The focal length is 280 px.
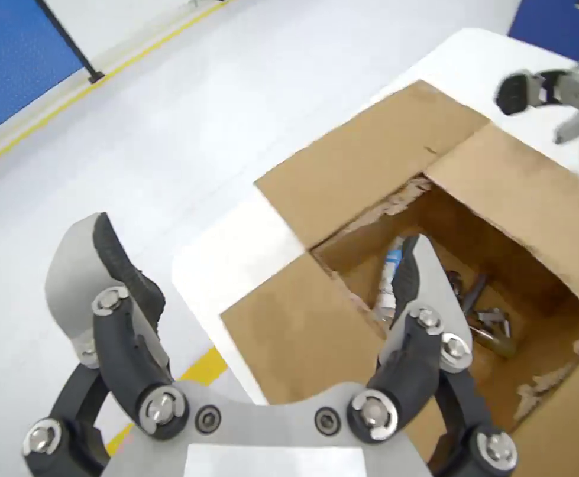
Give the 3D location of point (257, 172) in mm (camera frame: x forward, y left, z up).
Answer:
(1431, 163, 336)

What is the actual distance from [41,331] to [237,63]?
6.462 ft

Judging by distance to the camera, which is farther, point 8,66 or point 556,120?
point 8,66

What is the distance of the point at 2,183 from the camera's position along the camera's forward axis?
1724mm

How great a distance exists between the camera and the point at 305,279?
307 mm

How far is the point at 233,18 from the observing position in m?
2.188

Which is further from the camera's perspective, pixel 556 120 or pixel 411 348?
pixel 556 120

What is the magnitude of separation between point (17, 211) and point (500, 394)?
2336 millimetres

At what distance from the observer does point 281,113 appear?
1593 millimetres

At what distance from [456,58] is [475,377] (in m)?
0.708

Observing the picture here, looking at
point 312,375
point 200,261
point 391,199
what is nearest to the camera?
point 312,375

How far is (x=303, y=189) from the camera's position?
356 mm

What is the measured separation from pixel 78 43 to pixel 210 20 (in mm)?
1074

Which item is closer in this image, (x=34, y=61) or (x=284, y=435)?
(x=284, y=435)

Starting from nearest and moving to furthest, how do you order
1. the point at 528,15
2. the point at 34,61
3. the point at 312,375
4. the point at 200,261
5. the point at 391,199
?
the point at 312,375 → the point at 391,199 → the point at 200,261 → the point at 528,15 → the point at 34,61

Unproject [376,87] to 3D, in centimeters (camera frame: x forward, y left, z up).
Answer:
(157.9, -49.3, 85.1)

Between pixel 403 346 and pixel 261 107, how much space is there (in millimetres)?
1774

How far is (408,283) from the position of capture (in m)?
0.111

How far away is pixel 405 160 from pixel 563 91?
8.50 inches

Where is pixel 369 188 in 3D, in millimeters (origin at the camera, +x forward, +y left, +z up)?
(346, -96, 61)

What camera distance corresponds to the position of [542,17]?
803mm

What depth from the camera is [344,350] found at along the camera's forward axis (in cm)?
27.2

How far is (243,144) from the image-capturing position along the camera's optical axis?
1528 mm
